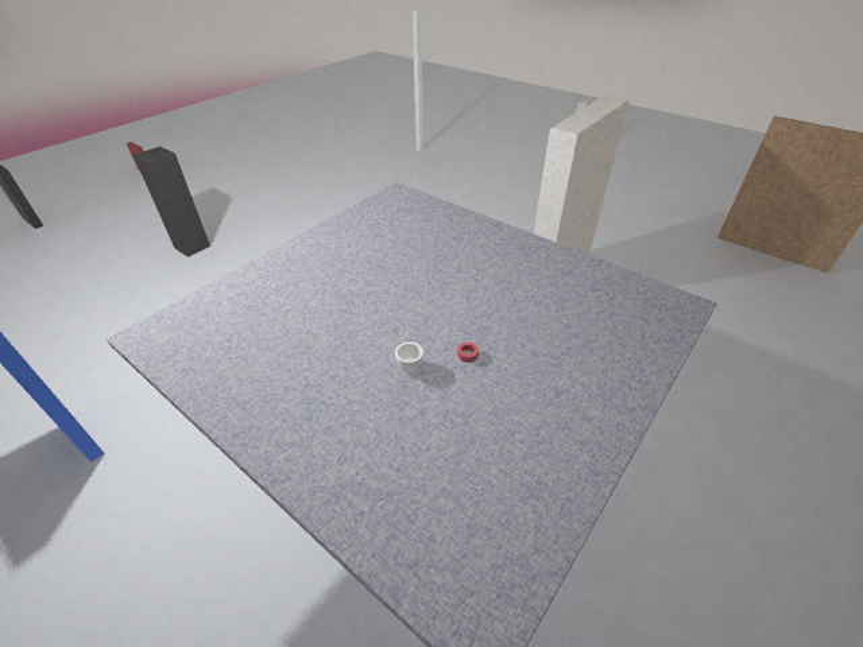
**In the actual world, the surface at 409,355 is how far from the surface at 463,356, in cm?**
12.9

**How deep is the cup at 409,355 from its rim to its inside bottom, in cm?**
4.0

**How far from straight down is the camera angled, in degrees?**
47

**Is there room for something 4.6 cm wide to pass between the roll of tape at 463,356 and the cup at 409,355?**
yes

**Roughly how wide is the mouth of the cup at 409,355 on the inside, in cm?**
5.6

